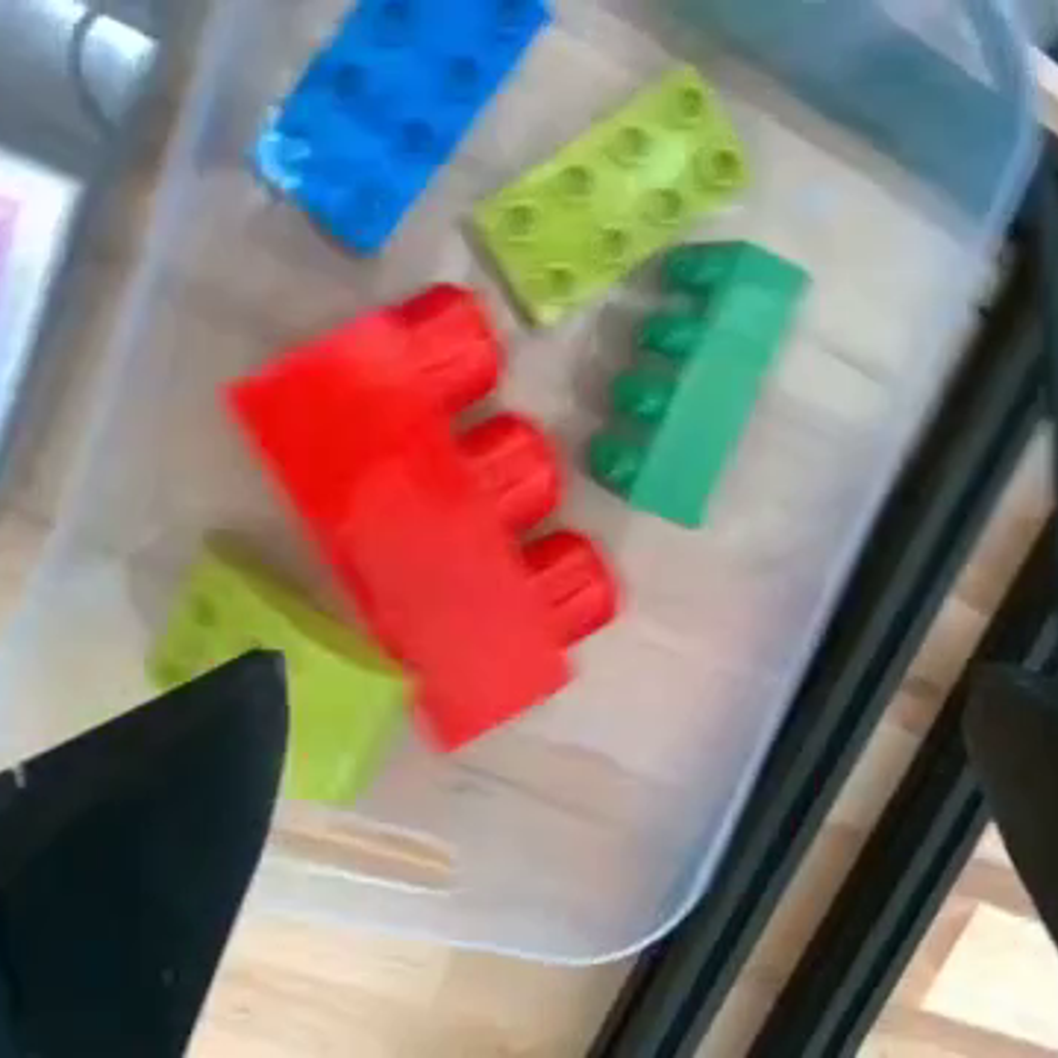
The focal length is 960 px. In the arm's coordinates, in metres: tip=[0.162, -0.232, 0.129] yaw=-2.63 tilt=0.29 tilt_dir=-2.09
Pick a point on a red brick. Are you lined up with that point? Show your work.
Red brick: at (430, 545)
Spot straight below the gripper: (476, 523)
Offset right in the picture ≈ -0.010 m
Offset up in the picture ≈ -0.004 m
Picture right, in the arm's axes = (cos(yaw), sin(yaw)) = (cos(-2.63), sin(-2.63)) = (-0.872, -0.490)
Picture up, in the arm's axes = (-sin(yaw), cos(yaw)) = (0.490, -0.872)
Move = offset right * picture right + offset up * picture up = -0.010 * (-0.872, -0.490) + (-0.004) * (0.490, -0.872) = (0.007, 0.008) m
New position = tip + move = (0.162, -0.232) + (0.007, 0.008) = (0.169, -0.224) m
Distance to move = sqrt(0.007^2 + 0.008^2) = 0.011 m
Lined up (within 0.02 m)? 0.011 < 0.02, so yes
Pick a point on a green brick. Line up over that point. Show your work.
Green brick: at (697, 365)
Spot straight below the gripper: (476, 523)
Offset right in the picture ≈ 0.051 m
Offset up in the picture ≈ 0.033 m
Picture right, in the arm's axes = (cos(yaw), sin(yaw)) = (cos(-2.63), sin(-2.63)) = (-0.872, -0.490)
Picture up, in the arm's axes = (-sin(yaw), cos(yaw)) = (0.490, -0.872)
Move = offset right * picture right + offset up * picture up = 0.051 * (-0.872, -0.490) + 0.033 * (0.490, -0.872) = (-0.028, -0.054) m
New position = tip + move = (0.162, -0.232) + (-0.028, -0.054) = (0.134, -0.286) m
Distance to move = sqrt((-0.028)^2 + (-0.054)^2) = 0.061 m
Already lined up (within 0.02 m)? 0.061 >= 0.02, so no
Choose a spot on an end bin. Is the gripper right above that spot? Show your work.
End bin: at (897, 442)
Spot straight below the gripper: (476, 523)
Offset right in the picture ≈ 0.129 m
Offset up in the picture ≈ 0.010 m
Picture right, in the arm's axes = (cos(yaw), sin(yaw)) = (cos(-2.63), sin(-2.63)) = (-0.872, -0.490)
Picture up, in the arm's axes = (-sin(yaw), cos(yaw)) = (0.490, -0.872)
Move = offset right * picture right + offset up * picture up = 0.129 * (-0.872, -0.490) + 0.010 * (0.490, -0.872) = (-0.108, -0.072) m
New position = tip + move = (0.162, -0.232) + (-0.108, -0.072) = (0.054, -0.304) m
Distance to move = sqrt((-0.108)^2 + (-0.072)^2) = 0.130 m
Lined up (within 0.02 m)? 0.130 >= 0.02, so no
